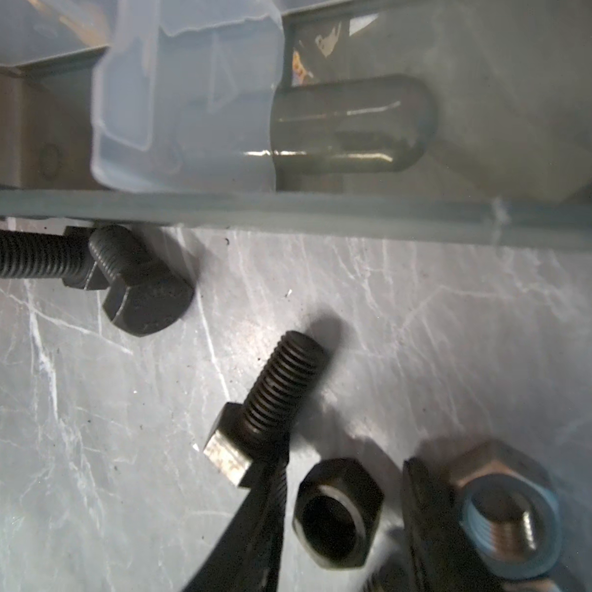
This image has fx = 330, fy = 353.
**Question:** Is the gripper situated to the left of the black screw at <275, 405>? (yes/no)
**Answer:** no

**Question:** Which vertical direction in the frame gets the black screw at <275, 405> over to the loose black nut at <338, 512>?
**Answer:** down

